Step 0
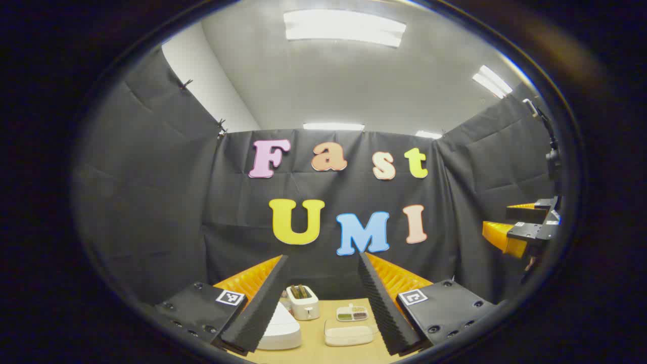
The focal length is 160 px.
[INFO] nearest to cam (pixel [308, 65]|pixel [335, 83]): pixel [308, 65]
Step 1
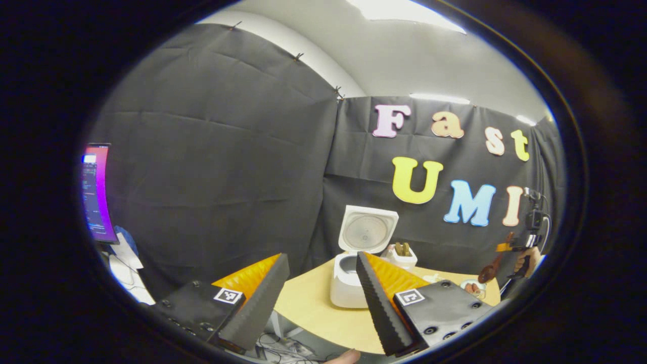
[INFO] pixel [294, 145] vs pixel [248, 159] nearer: pixel [248, 159]
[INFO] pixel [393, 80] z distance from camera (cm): 221
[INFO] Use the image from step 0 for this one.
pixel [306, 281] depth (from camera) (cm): 88
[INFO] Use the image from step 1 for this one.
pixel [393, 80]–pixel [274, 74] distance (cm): 257
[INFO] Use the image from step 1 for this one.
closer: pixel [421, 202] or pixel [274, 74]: pixel [274, 74]
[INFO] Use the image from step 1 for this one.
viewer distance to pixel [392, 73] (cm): 201
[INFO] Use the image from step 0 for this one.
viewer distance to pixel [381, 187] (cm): 109
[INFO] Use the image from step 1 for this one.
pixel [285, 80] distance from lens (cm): 86
